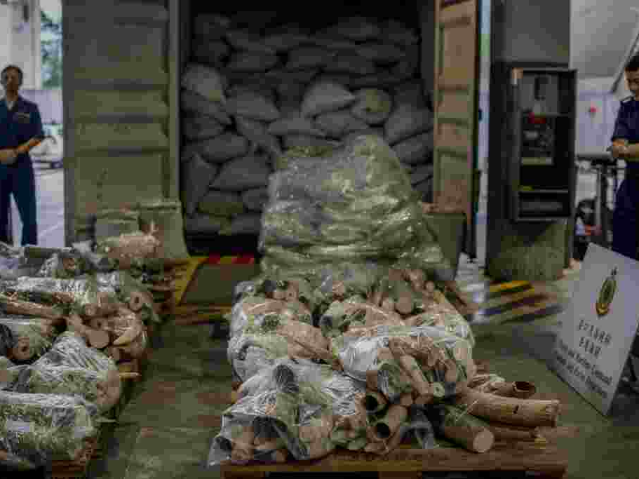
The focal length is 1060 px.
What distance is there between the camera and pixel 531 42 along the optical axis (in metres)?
9.03

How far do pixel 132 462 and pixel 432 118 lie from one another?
21.5ft

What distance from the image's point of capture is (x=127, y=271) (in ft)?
24.7

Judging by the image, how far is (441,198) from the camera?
9971mm

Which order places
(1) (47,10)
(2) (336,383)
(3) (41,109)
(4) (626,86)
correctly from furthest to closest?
(1) (47,10)
(3) (41,109)
(4) (626,86)
(2) (336,383)

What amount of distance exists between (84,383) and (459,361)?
172cm

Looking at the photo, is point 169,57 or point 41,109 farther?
point 41,109

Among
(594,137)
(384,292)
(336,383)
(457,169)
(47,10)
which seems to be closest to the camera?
(336,383)

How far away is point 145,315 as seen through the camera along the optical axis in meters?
6.66

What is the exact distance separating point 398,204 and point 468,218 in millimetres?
1987

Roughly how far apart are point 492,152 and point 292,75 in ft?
8.74

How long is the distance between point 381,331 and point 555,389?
1556 millimetres

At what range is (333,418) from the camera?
169 inches

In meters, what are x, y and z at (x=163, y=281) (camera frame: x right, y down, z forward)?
(-1.17, 0.31, 7.91)

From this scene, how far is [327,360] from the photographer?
4.85 metres

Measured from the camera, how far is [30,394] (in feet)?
14.9

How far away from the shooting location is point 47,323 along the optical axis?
551 centimetres

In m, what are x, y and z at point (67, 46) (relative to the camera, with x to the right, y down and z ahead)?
(-2.26, -1.73, 9.55)

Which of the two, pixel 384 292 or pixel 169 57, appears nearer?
pixel 384 292

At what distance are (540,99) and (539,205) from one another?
35.8 inches

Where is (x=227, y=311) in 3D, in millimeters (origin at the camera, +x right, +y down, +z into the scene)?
(-694, 541, 8017)

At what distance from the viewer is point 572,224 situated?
32.1 ft

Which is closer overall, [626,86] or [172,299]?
[172,299]
